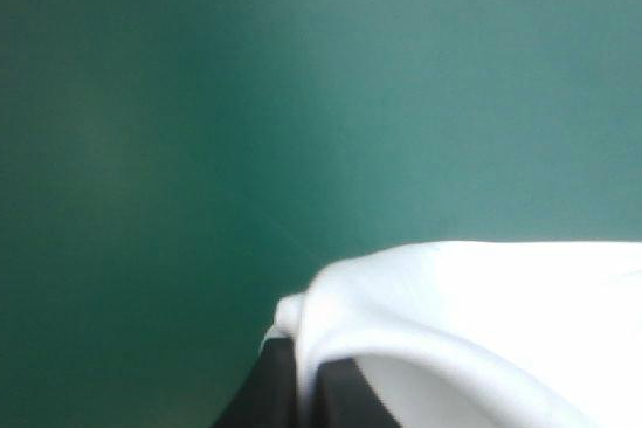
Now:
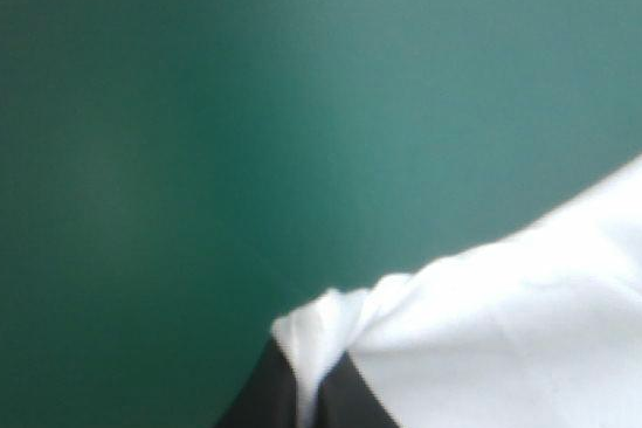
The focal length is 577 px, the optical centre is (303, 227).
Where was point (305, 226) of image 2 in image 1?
[289, 173]
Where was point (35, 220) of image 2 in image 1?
[40, 179]
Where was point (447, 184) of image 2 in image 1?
[417, 129]
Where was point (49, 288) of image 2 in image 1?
[58, 240]
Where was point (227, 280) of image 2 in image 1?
[219, 226]
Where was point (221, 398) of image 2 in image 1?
[220, 330]
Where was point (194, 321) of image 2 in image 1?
[192, 264]
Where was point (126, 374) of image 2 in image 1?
[134, 314]
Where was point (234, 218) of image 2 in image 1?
[223, 169]
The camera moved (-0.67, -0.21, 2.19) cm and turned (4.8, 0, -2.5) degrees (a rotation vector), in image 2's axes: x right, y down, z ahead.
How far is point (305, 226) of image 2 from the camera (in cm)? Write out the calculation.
In image 1: (289, 173)
Lens distortion: small
With the camera's turn undone = (289, 173) rotated by (-4.8, 0, 2.5) degrees = (290, 221)
Shift in x = 290 - 305 = -15 px
Pixels from centre = 290 - 303 = -13 px
Depth = (focal length · move right - pixels from centre · move ahead) / shift = (577 · (-0.67) - (-13) · 2.19) / (-15) = (-386.59 - (-28.47)) / (-15) = -358.12 / (-15) = 23.9 cm
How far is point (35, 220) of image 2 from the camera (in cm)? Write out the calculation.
In image 1: (40, 179)
Lens distortion: small
With the camera's turn undone = (40, 179) rotated by (-4.8, 0, 2.5) degrees = (42, 216)
Shift in x = 42 - 35 = 7 px, too small to triangulate
Depth ≈ 25.5 cm
